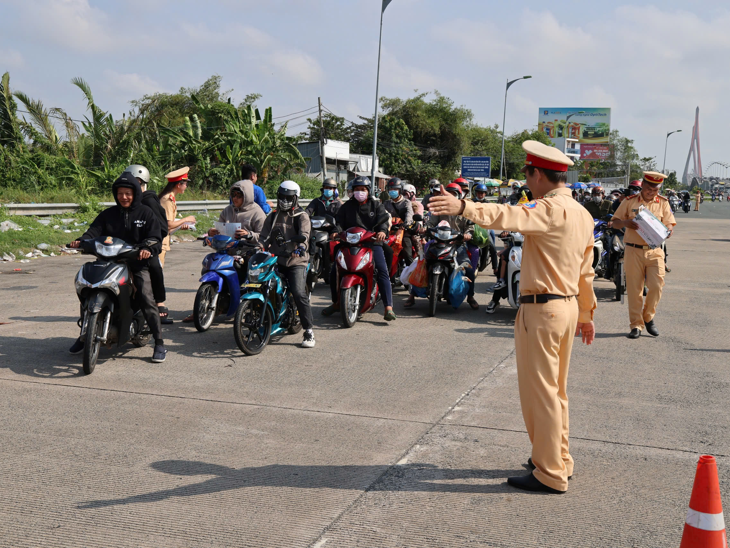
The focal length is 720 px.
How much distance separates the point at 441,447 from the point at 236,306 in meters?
4.25

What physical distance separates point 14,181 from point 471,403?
66.7 feet

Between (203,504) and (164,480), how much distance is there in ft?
1.34

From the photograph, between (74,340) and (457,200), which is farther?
(74,340)

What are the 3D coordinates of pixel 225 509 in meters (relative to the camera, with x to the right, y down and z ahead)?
(-0.72, 1.22, 3.75)

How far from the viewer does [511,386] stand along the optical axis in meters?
6.17

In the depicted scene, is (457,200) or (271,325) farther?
(271,325)

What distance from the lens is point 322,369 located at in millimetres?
6701

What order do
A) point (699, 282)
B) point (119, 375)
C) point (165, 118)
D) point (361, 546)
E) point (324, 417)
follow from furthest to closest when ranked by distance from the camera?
point (165, 118) → point (699, 282) → point (119, 375) → point (324, 417) → point (361, 546)

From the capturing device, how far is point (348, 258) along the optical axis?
8636 millimetres

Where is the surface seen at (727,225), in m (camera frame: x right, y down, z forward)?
(17.20, -2.30, 33.95)

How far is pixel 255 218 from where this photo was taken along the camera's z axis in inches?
344

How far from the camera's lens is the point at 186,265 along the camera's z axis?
14598mm

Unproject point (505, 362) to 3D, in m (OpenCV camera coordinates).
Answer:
(1.38, 0.87, 7.04)

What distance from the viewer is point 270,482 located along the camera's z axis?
13.4ft

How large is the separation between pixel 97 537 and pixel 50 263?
11.9m

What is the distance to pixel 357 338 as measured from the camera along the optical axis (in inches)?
320

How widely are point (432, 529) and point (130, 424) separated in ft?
8.11

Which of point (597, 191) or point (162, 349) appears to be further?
point (597, 191)

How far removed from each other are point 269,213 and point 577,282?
4769mm

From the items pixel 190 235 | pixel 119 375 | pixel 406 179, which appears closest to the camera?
pixel 119 375

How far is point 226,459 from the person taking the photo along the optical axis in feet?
14.5

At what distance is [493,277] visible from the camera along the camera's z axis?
13.6m
